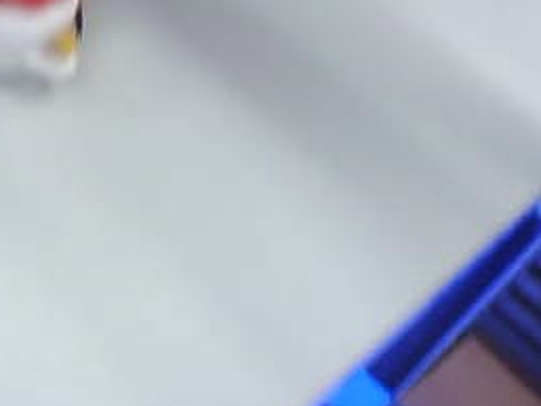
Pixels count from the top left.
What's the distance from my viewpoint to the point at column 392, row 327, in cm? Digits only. 33.4
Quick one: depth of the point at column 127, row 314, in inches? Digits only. 12.0
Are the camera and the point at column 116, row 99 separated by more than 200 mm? yes
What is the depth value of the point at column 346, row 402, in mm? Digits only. 1138
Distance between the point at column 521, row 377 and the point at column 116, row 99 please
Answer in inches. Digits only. 39.8
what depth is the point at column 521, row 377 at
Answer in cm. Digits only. 126.2
